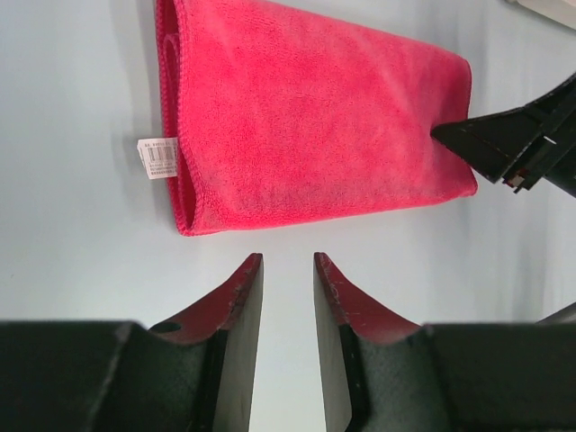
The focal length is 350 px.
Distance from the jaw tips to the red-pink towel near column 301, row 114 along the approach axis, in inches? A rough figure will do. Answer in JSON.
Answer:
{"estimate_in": 6}
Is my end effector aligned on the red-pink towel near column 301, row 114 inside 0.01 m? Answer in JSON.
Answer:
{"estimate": false}
